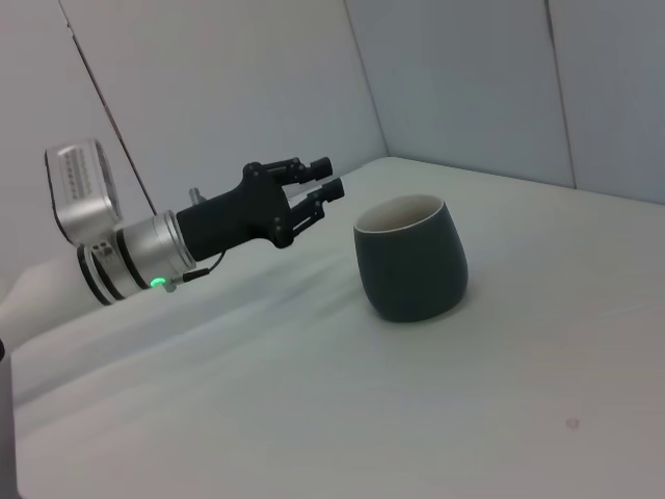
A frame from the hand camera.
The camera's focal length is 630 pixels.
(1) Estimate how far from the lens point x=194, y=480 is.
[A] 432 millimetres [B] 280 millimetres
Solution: A
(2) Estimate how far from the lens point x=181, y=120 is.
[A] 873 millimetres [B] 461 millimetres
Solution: A
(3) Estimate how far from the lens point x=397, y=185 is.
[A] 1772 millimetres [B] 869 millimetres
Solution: B
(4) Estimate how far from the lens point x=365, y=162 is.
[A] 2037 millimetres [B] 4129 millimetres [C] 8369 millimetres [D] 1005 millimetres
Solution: D
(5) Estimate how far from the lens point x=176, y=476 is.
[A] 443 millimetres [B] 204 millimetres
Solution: A
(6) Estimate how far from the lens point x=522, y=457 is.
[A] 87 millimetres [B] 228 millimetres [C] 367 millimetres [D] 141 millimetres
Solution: C
